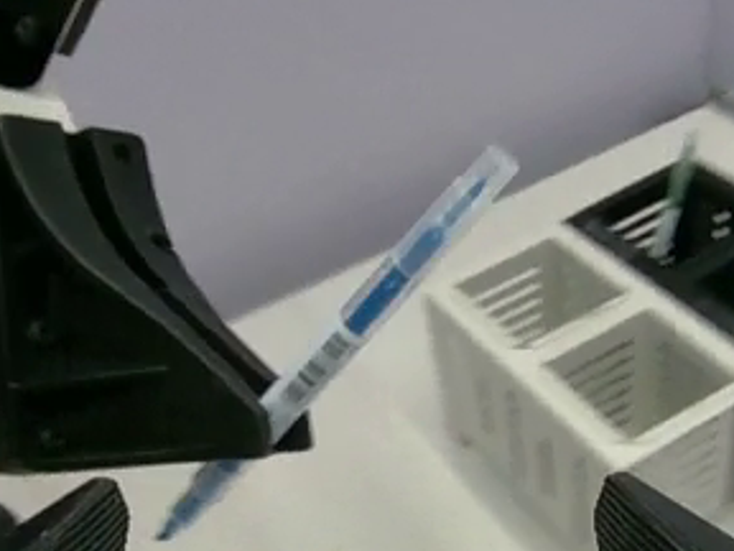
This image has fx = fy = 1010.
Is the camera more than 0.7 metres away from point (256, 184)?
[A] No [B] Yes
B

